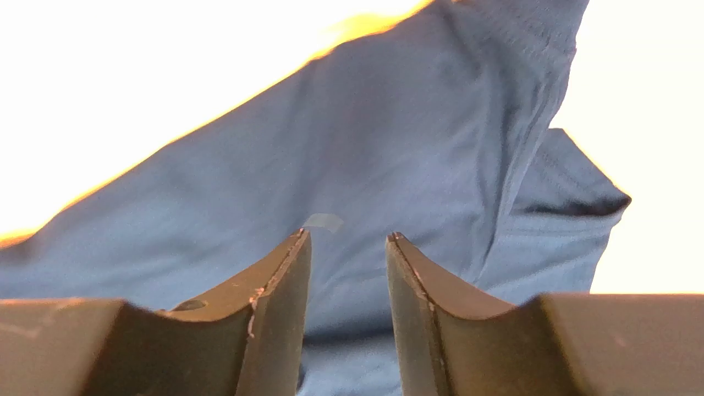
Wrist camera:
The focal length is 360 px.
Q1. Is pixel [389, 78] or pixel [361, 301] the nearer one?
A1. Pixel [389, 78].

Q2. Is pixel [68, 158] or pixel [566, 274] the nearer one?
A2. Pixel [68, 158].

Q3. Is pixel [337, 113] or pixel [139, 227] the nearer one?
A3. Pixel [337, 113].

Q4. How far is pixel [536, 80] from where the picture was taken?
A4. ~16.5 centimeters.

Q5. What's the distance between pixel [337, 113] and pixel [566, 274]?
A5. ~18.6 centimeters.

